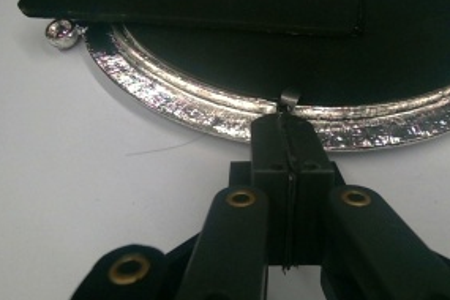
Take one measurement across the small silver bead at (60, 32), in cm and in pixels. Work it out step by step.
True span ≈ 1.4 cm
Endpoints: (47, 25), (76, 42)
Span in pixels = √((76 − 47)² + (42 − 25)²) = 34 px
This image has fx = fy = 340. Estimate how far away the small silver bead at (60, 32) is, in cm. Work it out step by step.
Distance = focal length × true span / span in pixels = 340 × 1.4 / 34 = 14.0 cm
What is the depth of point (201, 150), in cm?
10.7
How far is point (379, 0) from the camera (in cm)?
13.2
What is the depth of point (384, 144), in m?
0.112
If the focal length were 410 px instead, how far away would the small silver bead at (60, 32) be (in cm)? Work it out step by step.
Distance = focal length × true span / span in pixels = 410 × 1.4 / 34 = 16.9 cm
